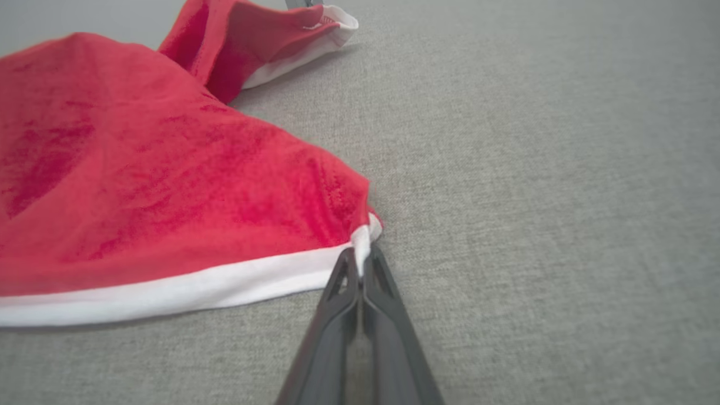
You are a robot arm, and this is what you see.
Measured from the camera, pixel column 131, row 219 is 4.0 inches away.
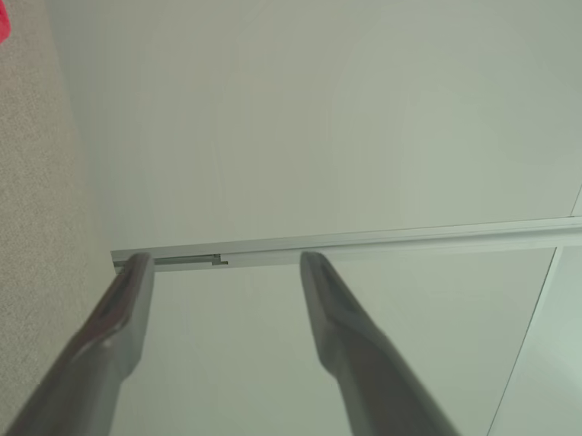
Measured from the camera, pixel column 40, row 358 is 9.0 inches away.
